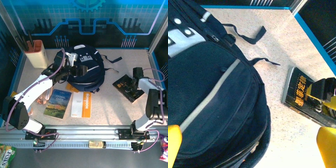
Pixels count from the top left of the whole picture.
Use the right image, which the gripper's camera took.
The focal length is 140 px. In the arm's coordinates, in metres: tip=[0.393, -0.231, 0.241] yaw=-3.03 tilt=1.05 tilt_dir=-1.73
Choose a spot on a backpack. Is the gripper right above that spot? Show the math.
Backpack: pixel (204, 91)
Going straight down, the gripper lands at: (208, 148)
Gap right in the picture: about -0.021 m
Gap up in the picture: about 0.098 m
Picture right, in the arm's axes = (cos(yaw), sin(yaw)) = (cos(-3.03), sin(-3.03)) = (-0.994, -0.111)
Picture up, in the arm's axes = (-sin(yaw), cos(yaw)) = (0.111, -0.994)
Move = gap right * picture right + gap up * picture up = -0.021 * (-0.994, -0.111) + 0.098 * (0.111, -0.994) = (0.032, -0.095) m
New position = tip + move = (0.393, -0.231) + (0.032, -0.095) = (0.425, -0.326) m
Length of the move = sqrt(0.032^2 + (-0.095)^2) = 0.100 m
Lined up (within 0.02 m)? 0.100 >= 0.02, so no
